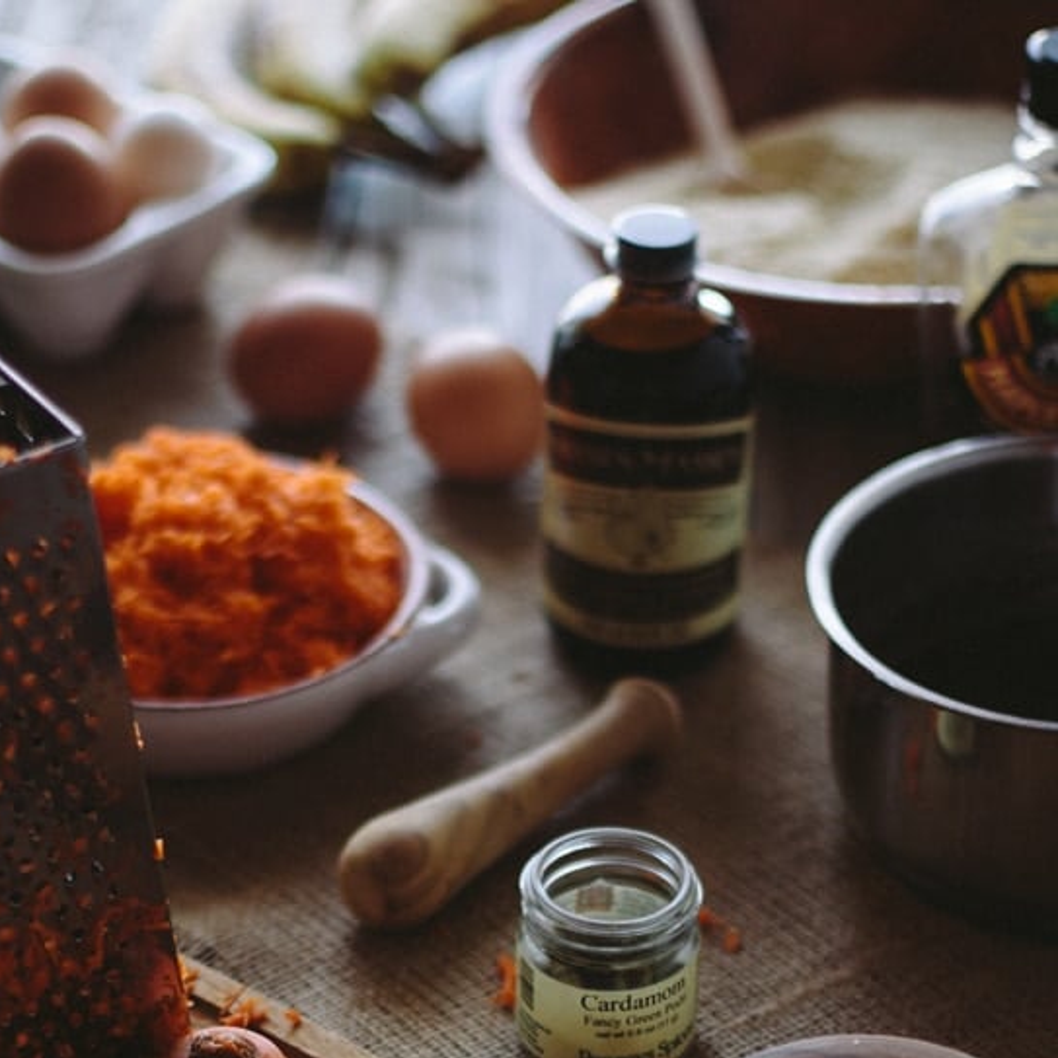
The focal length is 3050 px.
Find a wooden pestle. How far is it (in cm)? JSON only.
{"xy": [493, 809], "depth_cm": 78.1}
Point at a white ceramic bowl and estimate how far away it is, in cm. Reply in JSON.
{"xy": [332, 692], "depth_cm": 80.8}
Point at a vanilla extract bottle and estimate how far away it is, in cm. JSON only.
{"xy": [647, 453], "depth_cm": 80.8}
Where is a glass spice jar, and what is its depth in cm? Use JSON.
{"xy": [608, 955], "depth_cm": 71.2}
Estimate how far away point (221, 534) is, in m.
0.803
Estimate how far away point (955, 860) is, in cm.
74.6
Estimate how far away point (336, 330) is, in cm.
94.8
